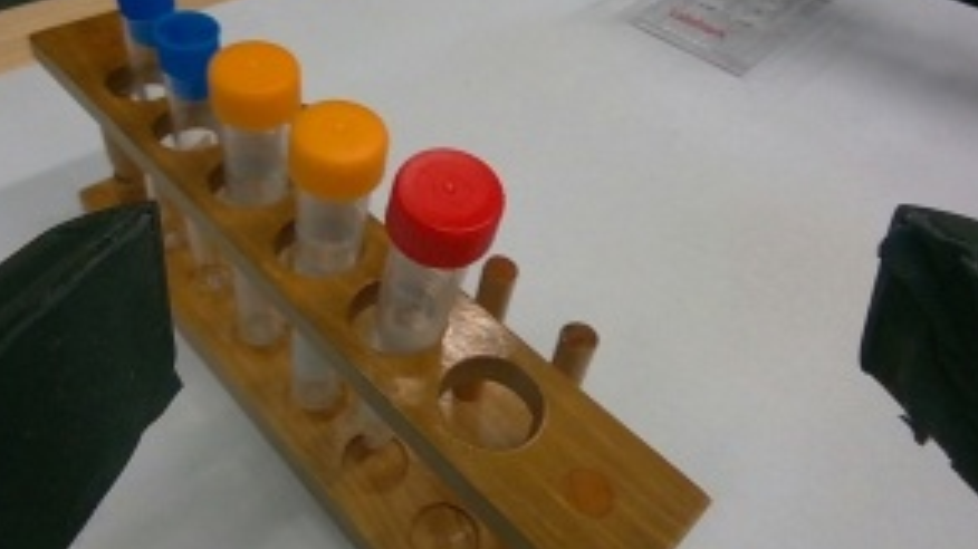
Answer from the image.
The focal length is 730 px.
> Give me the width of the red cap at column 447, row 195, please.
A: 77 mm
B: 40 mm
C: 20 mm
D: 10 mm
C
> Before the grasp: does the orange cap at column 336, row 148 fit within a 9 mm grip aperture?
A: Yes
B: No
B
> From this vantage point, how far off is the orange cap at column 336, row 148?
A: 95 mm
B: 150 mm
B
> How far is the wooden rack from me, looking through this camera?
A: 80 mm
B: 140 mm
B
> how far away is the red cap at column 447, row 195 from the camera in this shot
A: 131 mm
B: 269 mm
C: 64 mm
A
